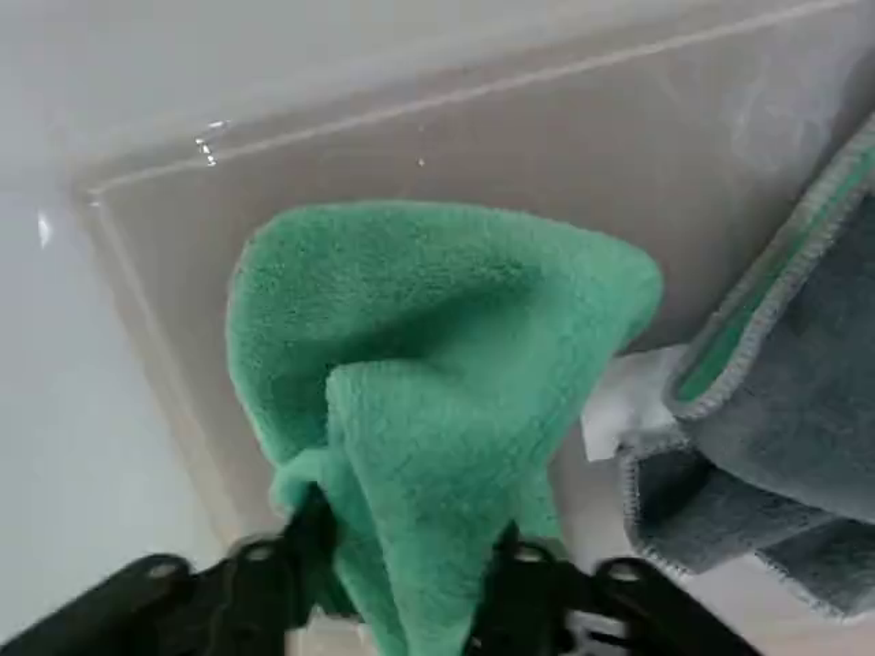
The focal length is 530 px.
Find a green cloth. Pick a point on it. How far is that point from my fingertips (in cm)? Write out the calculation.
Where the fingertips would meet: pixel (411, 507), depth ≈ 15.6 cm
Green cloth: pixel (438, 356), depth ≈ 12.7 cm
Forward = object depth − fingertip depth = 12.7 − 15.6 = -2.9 cm
Right of the fingertips ≈ 0.8 cm
Down from the fingertips ≈ -4.6 cm
Total distance = √(forward² + right² + down²) = √((-2.9)² + 0.8² + (-4.6)²) = 5.5 cm
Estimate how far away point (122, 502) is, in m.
0.19
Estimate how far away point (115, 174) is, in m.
0.15
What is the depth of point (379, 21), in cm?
13.9
